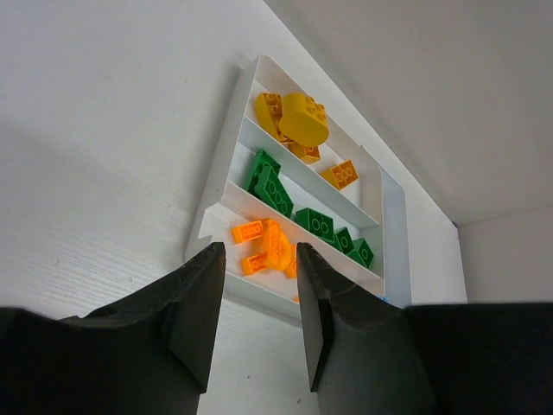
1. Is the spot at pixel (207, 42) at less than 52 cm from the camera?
yep
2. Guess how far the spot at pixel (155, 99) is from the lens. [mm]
300
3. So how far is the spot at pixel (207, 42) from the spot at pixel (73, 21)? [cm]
14.1
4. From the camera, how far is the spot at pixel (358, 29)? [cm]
53.6
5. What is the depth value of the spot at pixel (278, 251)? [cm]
32.6
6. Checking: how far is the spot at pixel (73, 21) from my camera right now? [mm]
264
